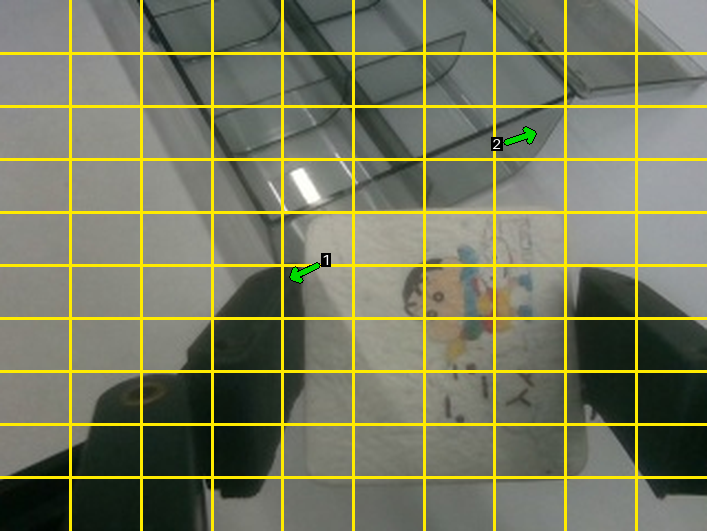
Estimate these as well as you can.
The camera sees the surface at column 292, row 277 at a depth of 0.09 m.
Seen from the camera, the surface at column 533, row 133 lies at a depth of 0.18 m.
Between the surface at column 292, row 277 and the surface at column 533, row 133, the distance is 0.13 m.
